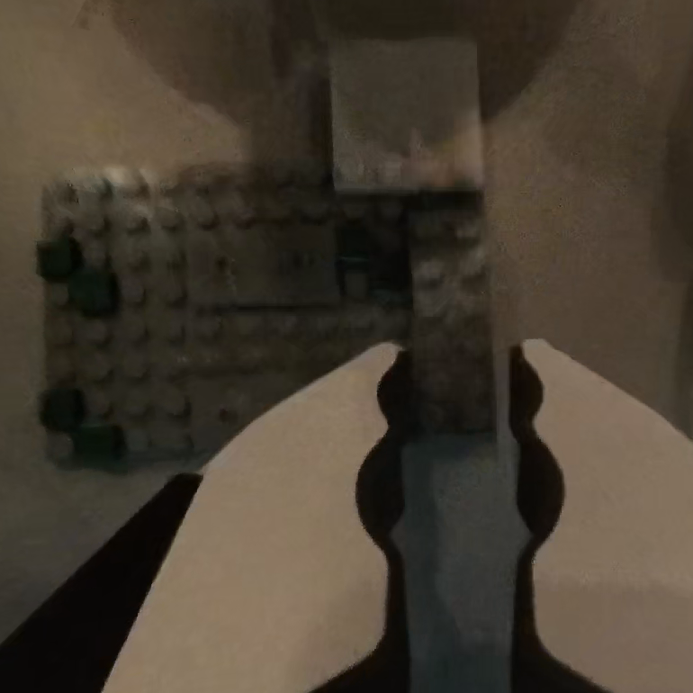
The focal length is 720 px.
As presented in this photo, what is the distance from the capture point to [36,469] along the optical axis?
0.17m

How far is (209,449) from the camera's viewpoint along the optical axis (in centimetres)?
16.3

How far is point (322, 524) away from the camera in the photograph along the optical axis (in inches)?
3.42

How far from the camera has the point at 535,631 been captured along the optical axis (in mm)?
69

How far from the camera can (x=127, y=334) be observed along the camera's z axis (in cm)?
16.7

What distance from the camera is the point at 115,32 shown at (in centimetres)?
18.2
